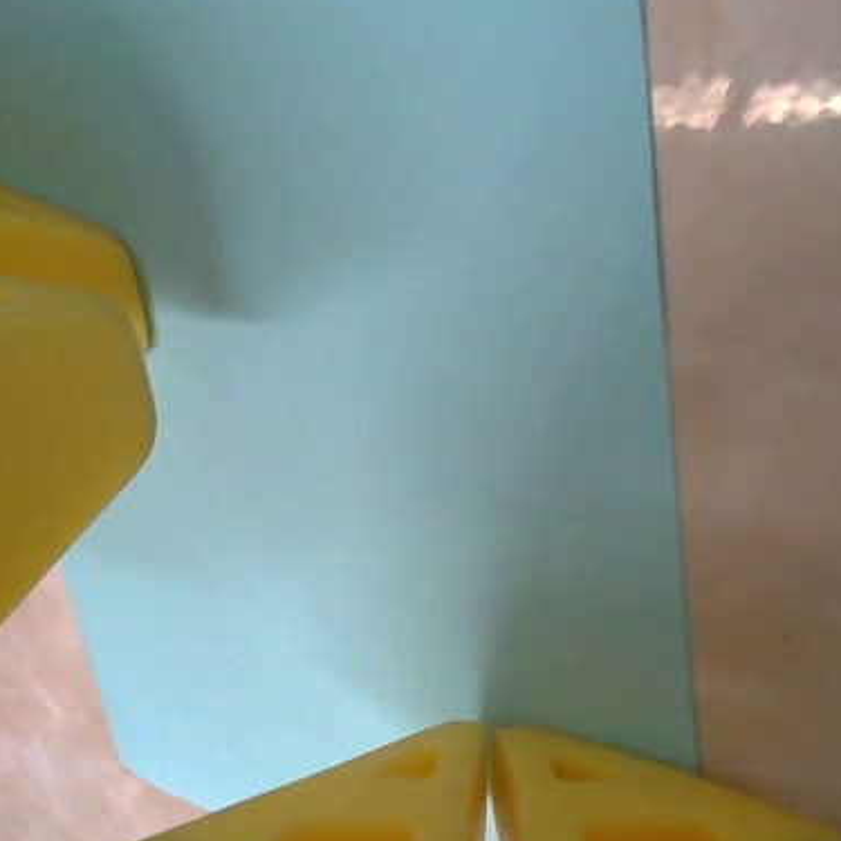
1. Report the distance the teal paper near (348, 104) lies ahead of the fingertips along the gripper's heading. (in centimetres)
Roughly 0.8cm ahead of the tips.
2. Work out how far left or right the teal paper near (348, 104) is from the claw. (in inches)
Maybe 0.5in left.
